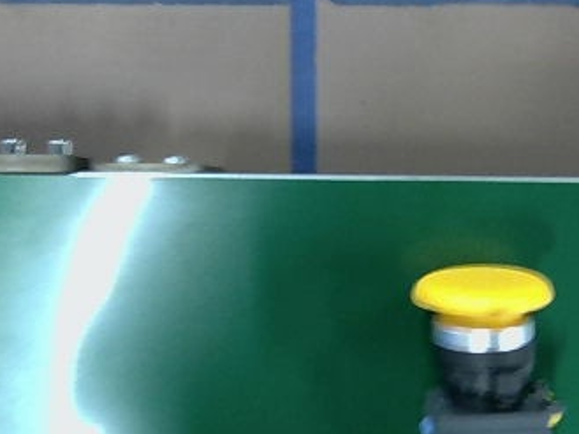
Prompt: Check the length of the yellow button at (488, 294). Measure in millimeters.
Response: 42 mm

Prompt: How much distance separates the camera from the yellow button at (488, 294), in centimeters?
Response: 24.2 cm

